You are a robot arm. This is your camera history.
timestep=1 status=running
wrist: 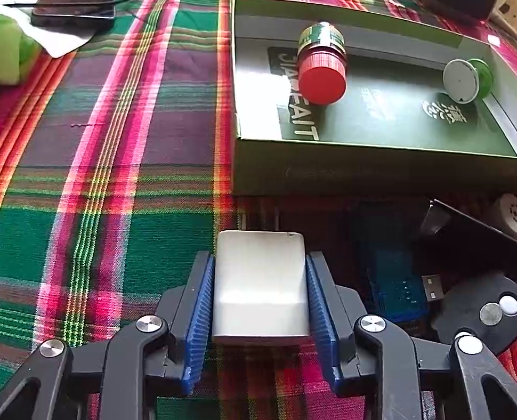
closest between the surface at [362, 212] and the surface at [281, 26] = surface at [362, 212]
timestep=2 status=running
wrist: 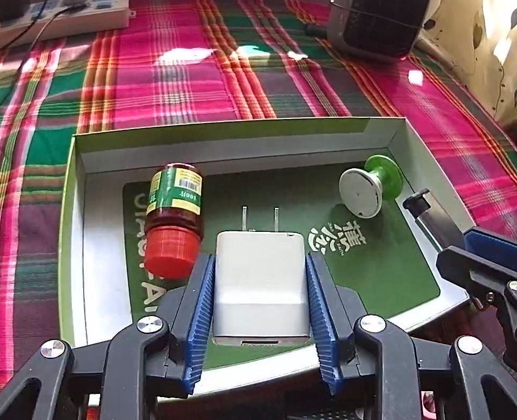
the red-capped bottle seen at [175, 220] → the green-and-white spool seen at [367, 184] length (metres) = 0.12
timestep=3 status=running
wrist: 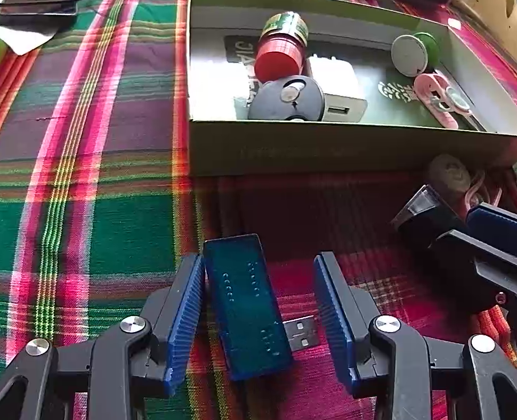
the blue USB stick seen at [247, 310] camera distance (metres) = 0.11
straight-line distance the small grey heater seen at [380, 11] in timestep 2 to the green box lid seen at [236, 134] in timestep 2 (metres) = 0.25
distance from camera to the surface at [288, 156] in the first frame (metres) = 0.13
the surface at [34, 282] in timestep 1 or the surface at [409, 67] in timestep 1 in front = surface at [34, 282] in timestep 1
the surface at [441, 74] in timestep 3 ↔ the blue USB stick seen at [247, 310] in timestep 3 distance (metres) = 0.24
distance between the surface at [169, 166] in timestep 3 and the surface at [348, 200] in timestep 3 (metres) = 0.09
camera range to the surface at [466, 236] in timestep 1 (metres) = 0.12
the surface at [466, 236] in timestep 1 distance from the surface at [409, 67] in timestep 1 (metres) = 0.17
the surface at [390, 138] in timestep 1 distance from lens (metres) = 0.18
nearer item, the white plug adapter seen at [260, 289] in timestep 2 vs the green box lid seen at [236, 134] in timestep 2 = white plug adapter
